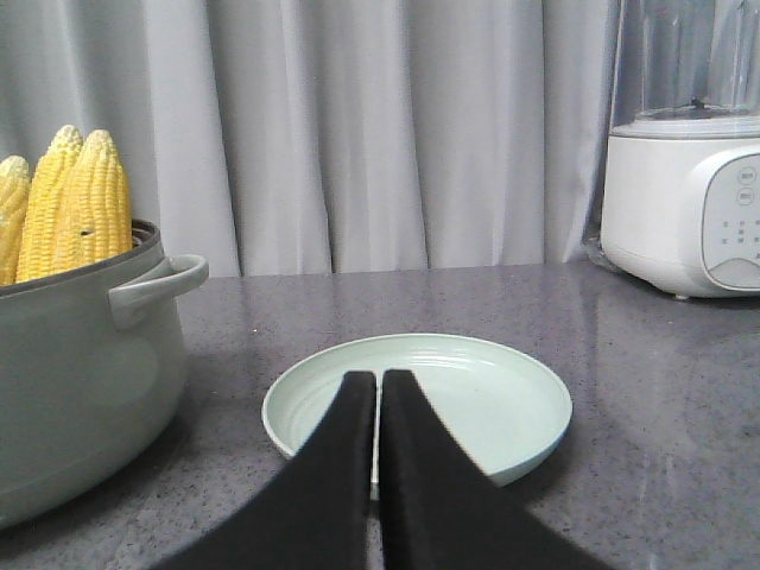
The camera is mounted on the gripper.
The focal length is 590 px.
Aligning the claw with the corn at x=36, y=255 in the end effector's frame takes 22.8cm left and 6.6cm down.
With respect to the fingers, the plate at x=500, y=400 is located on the right.
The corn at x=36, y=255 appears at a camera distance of 40.1cm.
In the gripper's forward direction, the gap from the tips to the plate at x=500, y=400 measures 24.4cm.
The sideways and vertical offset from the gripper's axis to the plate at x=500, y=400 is 8.4cm right and 16.0cm down.
